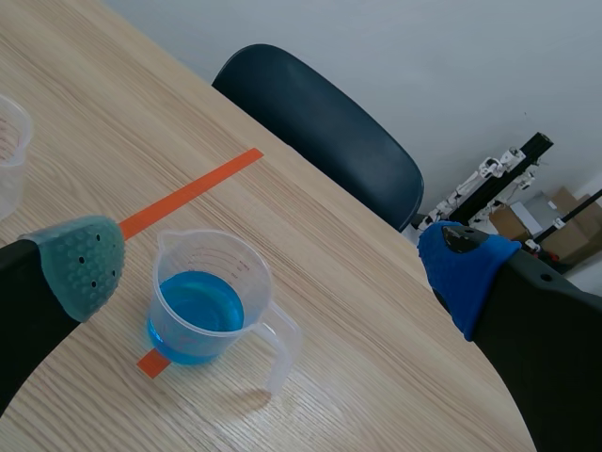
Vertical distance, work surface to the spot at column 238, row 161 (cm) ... 0.0
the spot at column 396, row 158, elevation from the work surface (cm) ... 5.9
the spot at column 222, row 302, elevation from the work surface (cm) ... 2.6
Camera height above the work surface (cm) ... 32.1
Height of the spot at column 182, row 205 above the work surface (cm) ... 0.0
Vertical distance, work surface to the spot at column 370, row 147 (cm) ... 4.6
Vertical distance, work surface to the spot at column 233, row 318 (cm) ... 2.7
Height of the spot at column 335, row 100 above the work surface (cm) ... 6.2
